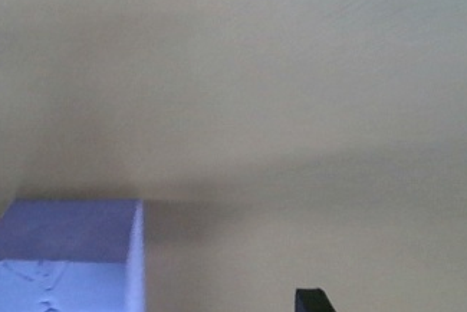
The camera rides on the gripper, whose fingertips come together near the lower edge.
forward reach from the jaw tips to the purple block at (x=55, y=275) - 4 cm
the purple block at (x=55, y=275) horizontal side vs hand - left
